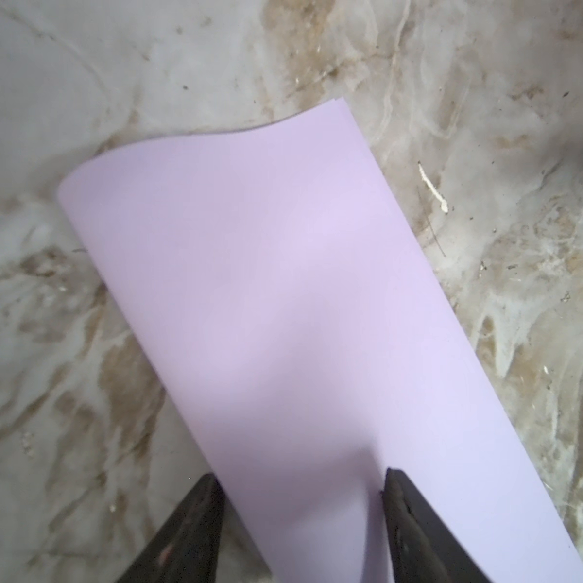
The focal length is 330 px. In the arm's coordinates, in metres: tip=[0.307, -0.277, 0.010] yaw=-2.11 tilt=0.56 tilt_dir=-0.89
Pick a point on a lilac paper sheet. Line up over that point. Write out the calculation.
Lilac paper sheet: pixel (250, 244)
Going straight down, the gripper lands at: (294, 487)
Offset right in the image ≈ -0.013 m
Offset up in the image ≈ 0.069 m
Image right, in the arm's axes = (cos(yaw), sin(yaw)) = (cos(-2.11), sin(-2.11)) = (-0.513, -0.858)
Image up, in the arm's axes = (-sin(yaw), cos(yaw)) = (0.858, -0.513)
Move = offset right × image right + offset up × image up = -0.013 × (-0.513, -0.858) + 0.069 × (0.858, -0.513) = (0.066, -0.024) m
Target = tip + move = (0.307, -0.277) + (0.066, -0.024) = (0.373, -0.301) m
Length of the move = √(0.066² + (-0.024)²) = 0.070 m
Already lined up (within 0.02 m)? 0.070 ≥ 0.02, so no
